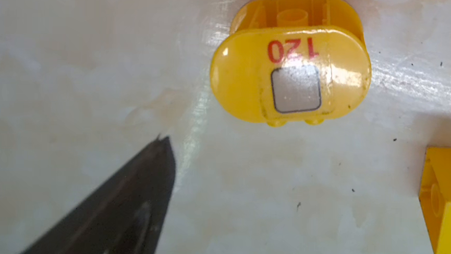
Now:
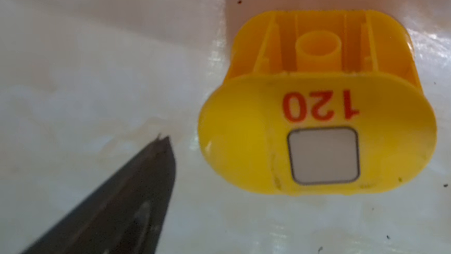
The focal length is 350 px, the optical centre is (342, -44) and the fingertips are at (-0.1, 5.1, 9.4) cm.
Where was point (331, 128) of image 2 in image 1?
[300, 67]
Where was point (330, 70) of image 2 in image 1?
[299, 25]
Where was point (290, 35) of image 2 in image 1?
[273, 11]
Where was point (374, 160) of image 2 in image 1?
[330, 90]
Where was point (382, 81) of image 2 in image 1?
[333, 31]
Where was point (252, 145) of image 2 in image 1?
[246, 81]
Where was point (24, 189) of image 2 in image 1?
[58, 158]
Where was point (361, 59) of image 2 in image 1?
[320, 21]
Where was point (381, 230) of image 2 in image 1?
[347, 183]
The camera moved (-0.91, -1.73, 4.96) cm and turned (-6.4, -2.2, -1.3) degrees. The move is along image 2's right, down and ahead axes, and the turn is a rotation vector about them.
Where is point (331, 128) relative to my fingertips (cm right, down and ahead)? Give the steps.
Same point in image 1: (300, 67)
Lens distortion: small
Corrected for the turn = (300, 67) rotated by (6.4, 2.2, 1.3) degrees = (313, 24)
Parallax in y = 24 - 128 = -104 px
Pixels from centre = 24 - (-44) = 68 px
Depth = (focal length * move down - pixels from centre * move ahead) / parallax = (350 * (-1.73) - 68 * 4.96) / (-104) = (-605.5 - 337.28) / (-104) = -942.78 / (-104) = 9.1 cm
Right of the camera ~ -0.3 cm
Down from the camera ~ 4.2 cm
From the fingertips = (right, down, depth) - fingertips = (-0.3, 4.2, 9.1) - (-0.1, 5.1, 9.4) = (-0.2, -0.9, -0.3) cm
Between the fingers? yes
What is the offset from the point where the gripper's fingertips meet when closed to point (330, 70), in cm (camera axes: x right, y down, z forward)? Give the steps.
Same point in image 1: (299, 25)
Lens distortion: small
Corrected for the turn = (299, 25) rotated by (6.4, 2.2, 1.3) degrees = (312, -16)
Parallax in y = -16 - 70 = -86 px
Pixels from centre = -16 - (-44) = 28 px
Depth = (focal length * move down - pixels from centre * move ahead) / parallax = (350 * (-1.73) - 28 * 4.96) / (-86) = (-605.5 - 138.88) / (-86) = -744.38 / (-86) = 8.7 cm
Right of the camera ~ -0.3 cm
Down from the camera ~ 2.6 cm
From the fingertips = (right, down, depth) - fingertips = (-0.3, 2.6, 8.7) - (-0.1, 5.1, 9.4) = (-0.2, -2.5, -0.7) cm
Between the fingers? no
